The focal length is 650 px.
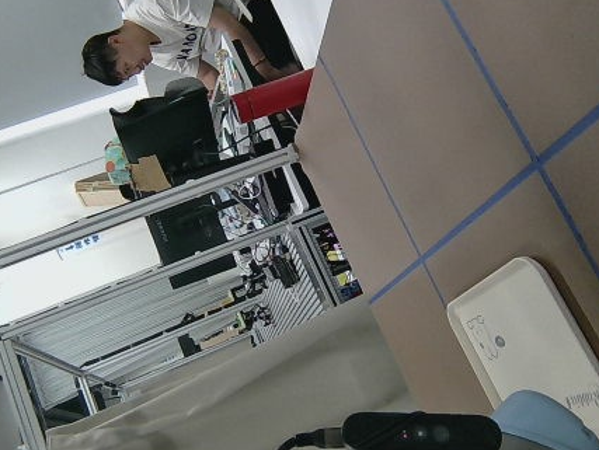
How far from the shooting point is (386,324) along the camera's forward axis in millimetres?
1355

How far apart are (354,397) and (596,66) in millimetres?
1533

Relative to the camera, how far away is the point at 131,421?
1.827m

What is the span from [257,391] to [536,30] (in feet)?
4.947

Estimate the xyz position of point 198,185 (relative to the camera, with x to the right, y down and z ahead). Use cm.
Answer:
(-22.4, -8.7, 144.1)

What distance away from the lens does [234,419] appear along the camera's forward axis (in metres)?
1.872

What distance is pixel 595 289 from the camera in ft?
2.113

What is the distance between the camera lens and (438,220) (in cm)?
93.0

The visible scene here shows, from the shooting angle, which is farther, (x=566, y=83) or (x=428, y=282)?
(x=428, y=282)

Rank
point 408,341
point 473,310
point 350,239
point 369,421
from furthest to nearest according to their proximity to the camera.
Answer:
point 350,239
point 408,341
point 473,310
point 369,421

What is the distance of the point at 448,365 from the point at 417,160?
1.268ft

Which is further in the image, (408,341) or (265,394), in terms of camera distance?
(265,394)

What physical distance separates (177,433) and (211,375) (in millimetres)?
188

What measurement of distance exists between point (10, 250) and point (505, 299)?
1038 mm

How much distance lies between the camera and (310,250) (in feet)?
6.852

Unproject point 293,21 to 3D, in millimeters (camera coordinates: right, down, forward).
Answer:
(-13, -465, 1483)

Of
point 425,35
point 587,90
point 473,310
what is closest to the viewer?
point 587,90

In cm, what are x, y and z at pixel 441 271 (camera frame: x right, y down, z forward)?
(21.6, 7.1, 98.6)

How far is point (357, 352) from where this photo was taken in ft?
6.412

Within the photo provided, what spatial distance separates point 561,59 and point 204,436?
1575mm

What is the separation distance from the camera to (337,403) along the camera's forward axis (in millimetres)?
1912

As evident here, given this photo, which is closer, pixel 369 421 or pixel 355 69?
pixel 369 421

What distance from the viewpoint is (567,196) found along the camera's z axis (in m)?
0.632
